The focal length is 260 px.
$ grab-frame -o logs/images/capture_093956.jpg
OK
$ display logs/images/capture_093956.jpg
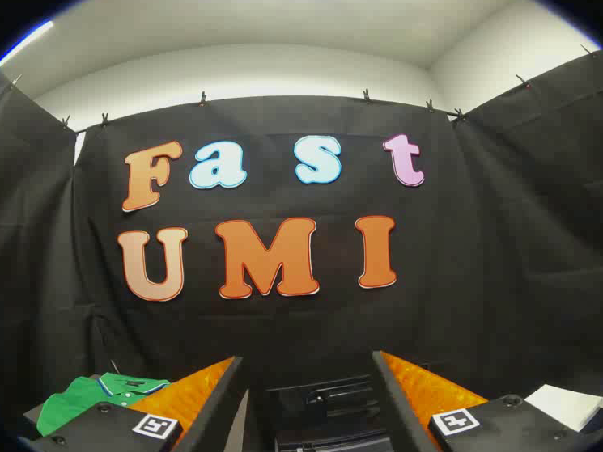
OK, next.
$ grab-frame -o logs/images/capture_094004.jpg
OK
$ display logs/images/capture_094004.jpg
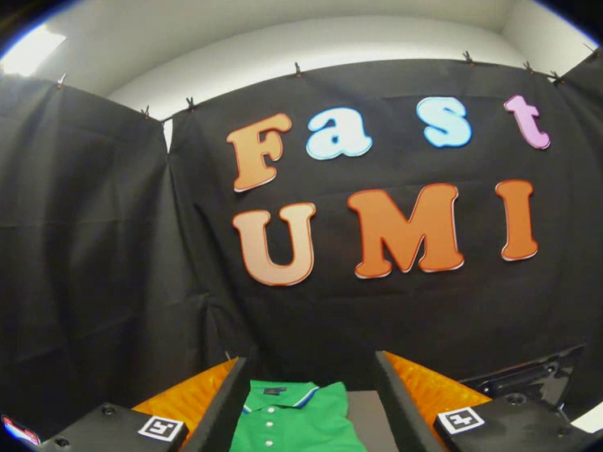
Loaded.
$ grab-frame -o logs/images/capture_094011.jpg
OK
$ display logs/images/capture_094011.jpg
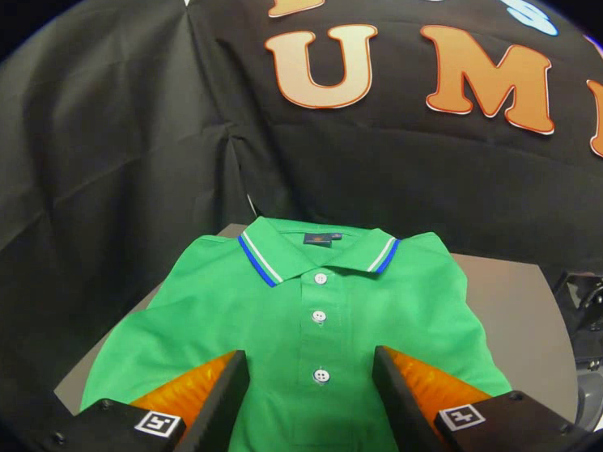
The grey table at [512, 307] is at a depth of 183 mm.
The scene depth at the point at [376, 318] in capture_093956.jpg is 977 mm.
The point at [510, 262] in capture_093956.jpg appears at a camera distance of 967 mm.
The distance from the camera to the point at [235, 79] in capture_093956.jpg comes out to 1268 mm.
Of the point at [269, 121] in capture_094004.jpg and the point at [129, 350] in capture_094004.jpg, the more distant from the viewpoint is the point at [269, 121] in capture_094004.jpg.
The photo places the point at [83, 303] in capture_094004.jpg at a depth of 619 mm.
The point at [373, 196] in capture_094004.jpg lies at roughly 898 mm from the camera.
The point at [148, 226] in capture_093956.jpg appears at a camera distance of 991 mm.
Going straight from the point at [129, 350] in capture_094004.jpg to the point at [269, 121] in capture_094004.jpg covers 1190 mm.
